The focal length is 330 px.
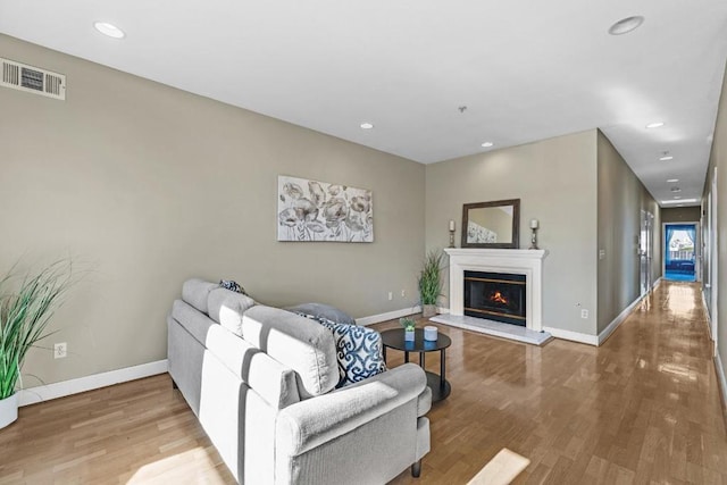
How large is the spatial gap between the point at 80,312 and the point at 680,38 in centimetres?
482

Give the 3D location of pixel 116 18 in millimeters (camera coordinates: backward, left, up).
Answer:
(-2168, 1606, 1454)

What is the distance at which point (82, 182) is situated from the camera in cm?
263

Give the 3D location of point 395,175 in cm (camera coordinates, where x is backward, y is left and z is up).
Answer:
(-528, -51, 106)

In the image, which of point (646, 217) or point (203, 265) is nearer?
point (203, 265)

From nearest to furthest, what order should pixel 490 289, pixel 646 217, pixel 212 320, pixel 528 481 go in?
pixel 528 481, pixel 212 320, pixel 490 289, pixel 646 217

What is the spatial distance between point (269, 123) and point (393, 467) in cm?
346

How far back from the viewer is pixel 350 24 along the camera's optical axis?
2.19 meters

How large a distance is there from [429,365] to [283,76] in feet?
9.91

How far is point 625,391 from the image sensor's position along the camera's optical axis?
2.77m

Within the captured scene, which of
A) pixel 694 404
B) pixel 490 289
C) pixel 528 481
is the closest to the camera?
pixel 528 481

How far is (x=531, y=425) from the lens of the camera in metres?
2.26

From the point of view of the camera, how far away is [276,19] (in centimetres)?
216

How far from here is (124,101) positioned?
9.23 feet

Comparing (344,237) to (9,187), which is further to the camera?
(344,237)

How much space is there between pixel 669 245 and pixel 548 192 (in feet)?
39.1

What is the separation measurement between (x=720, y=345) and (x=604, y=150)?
2.49m

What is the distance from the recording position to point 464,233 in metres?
5.27

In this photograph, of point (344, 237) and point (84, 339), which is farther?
point (344, 237)

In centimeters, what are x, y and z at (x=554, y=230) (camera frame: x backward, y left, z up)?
(-436, -250, 16)

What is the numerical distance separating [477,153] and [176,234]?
4.25m

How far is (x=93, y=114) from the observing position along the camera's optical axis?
105 inches

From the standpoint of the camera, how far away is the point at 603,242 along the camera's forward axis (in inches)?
169
